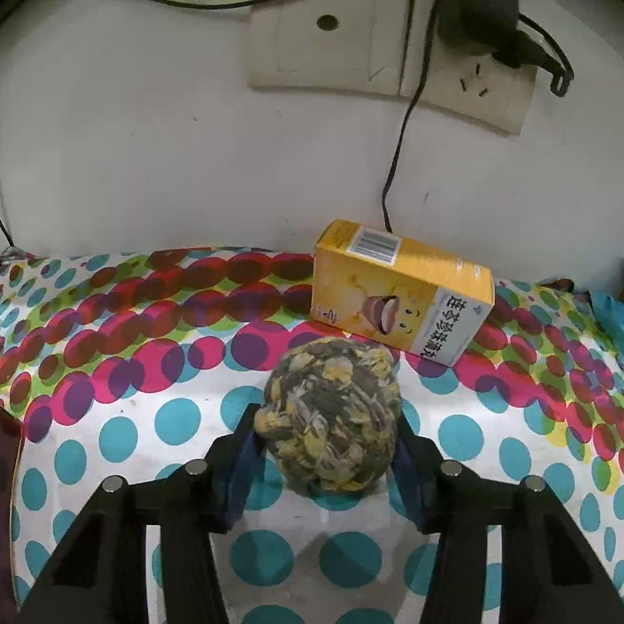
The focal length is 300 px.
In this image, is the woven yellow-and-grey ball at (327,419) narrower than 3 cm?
No.
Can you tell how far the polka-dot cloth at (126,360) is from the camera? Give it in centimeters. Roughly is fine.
14 cm.
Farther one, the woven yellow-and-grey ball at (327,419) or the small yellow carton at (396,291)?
The small yellow carton.
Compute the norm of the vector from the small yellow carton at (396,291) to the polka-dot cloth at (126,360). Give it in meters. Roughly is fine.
0.15 m.
